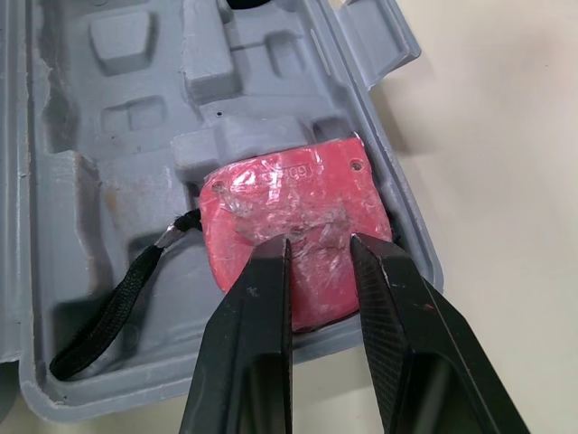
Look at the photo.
Q: Give the depth of the surface at column 452, row 203 relative to the camera. Use cm. Return JSON.
A: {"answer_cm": 12.3}
Q: Kindly provide the distance between the pink tape measure seen at column 289, row 204 and the surface at column 293, row 317. Use cm. Return JSON.
A: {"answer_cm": 3.2}
Q: Tell me the distance from the viewpoint to the surface at column 325, row 92. Use cm. Return JSON.
A: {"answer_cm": 13.1}
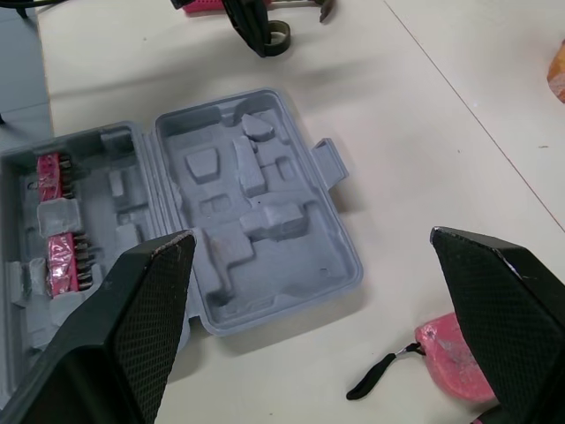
Q: Give the depth of the loose black strap seen at column 376, row 372 relative to the camera. Use cm. Return JSON.
A: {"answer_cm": 23.7}
Q: Kindly provide the distance between the loose black strap seen at column 376, row 372 and the surface at column 144, row 295. Use cm. Return JSON.
A: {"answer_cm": 21.4}
Q: Tell me the distance from the viewpoint to the surface at column 516, row 189. Use cm. Return JSON.
A: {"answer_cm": 30.6}
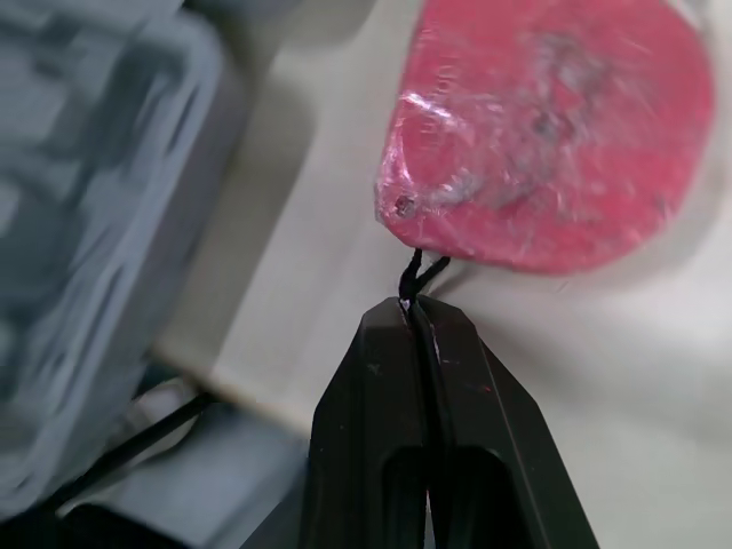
Q: Give the depth of the tape measure seen at column 550, row 138 relative to the camera. Use cm. Return JSON.
A: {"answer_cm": 8.1}
Q: Kindly provide the distance between the surface at column 691, row 383 and the surface at column 42, row 259. Use cm. Return JSON.
A: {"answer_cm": 15.3}
Q: Tell me the distance from the viewpoint to the surface at column 587, row 69. Use cm. Return JSON.
A: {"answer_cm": 8.0}
